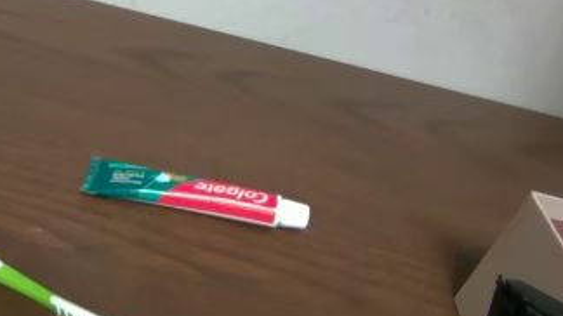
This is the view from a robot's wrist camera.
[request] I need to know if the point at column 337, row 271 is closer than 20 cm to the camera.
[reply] no
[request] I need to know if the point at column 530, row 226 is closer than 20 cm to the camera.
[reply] no
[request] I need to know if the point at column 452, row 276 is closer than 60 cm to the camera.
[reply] yes
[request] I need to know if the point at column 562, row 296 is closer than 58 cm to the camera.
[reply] yes
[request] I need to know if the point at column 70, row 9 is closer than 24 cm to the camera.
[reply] no
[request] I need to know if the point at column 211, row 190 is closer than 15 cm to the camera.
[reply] no
